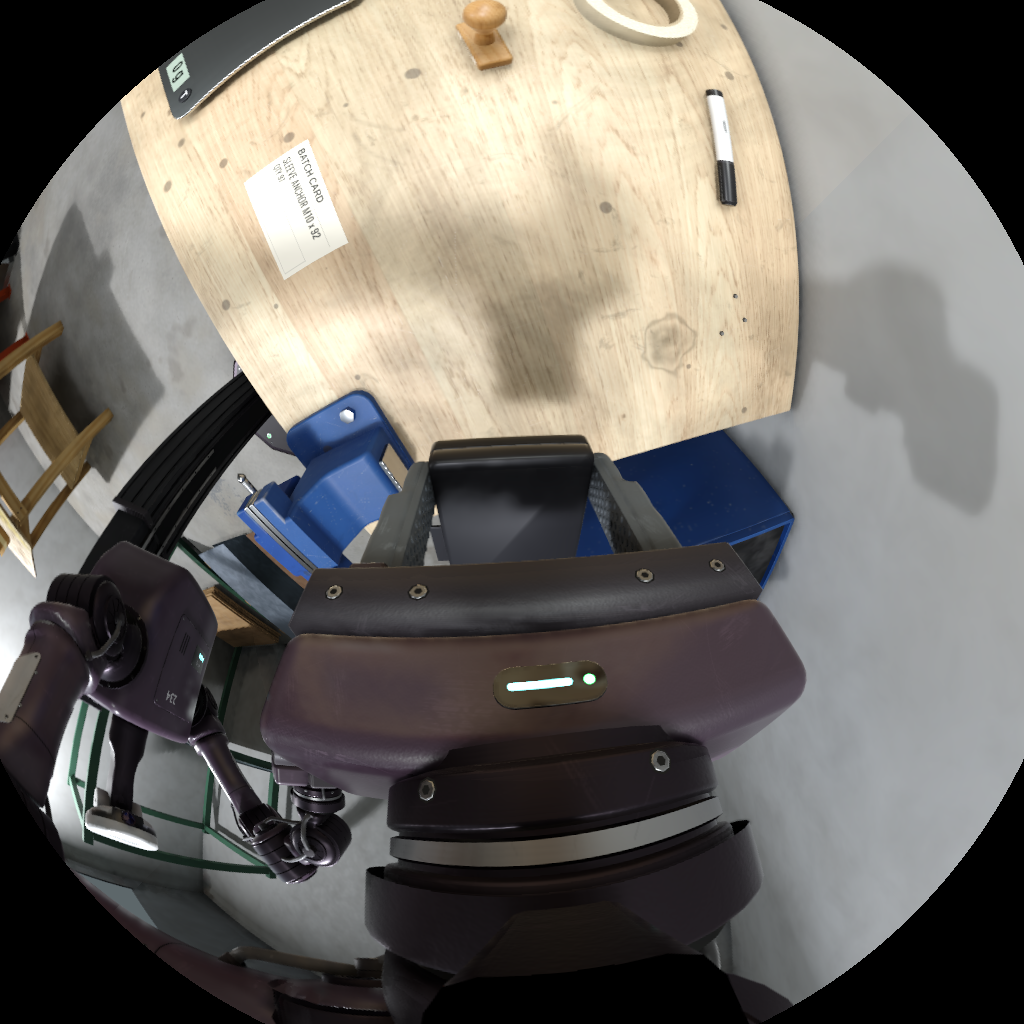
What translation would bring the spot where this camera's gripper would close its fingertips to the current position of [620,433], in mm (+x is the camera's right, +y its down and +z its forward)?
(130, -76, 225)

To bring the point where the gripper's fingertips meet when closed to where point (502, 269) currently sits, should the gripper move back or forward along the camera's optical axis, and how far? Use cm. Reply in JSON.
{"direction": "forward", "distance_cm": 9.1}

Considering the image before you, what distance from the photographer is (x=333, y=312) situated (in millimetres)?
261

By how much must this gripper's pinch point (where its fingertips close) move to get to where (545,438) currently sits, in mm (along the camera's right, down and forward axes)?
(15, -15, -14)

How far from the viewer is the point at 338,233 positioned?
0.21 m

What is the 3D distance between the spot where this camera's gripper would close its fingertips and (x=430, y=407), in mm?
225

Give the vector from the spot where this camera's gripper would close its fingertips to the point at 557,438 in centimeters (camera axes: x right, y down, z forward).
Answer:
(2.1, -1.5, -1.4)

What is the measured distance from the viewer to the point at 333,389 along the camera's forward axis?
0.32 m

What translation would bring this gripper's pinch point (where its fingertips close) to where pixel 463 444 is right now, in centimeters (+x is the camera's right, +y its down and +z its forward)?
(-2.1, -1.1, -1.7)

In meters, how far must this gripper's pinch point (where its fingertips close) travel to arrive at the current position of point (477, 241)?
0.23

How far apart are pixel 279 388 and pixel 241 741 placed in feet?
12.58

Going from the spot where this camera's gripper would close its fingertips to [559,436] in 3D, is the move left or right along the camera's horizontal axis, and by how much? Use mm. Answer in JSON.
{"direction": "right", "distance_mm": 22}

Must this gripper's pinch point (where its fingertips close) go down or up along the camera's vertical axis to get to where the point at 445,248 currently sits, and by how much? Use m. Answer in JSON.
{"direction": "up", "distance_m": 0.213}

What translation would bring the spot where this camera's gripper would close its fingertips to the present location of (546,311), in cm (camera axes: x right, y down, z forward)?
(3.3, -17.1, 12.2)

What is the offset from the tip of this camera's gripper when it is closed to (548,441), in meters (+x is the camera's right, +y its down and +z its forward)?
(0.017, -0.013, -0.016)

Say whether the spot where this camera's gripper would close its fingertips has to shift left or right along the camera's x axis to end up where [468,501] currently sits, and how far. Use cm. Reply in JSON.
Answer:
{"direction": "left", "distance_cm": 1.9}

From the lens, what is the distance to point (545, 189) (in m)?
0.20

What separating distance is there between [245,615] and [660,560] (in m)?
3.32

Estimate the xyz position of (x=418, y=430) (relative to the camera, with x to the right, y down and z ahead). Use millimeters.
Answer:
(-105, -91, 367)

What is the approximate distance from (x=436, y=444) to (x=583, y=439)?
65 millimetres
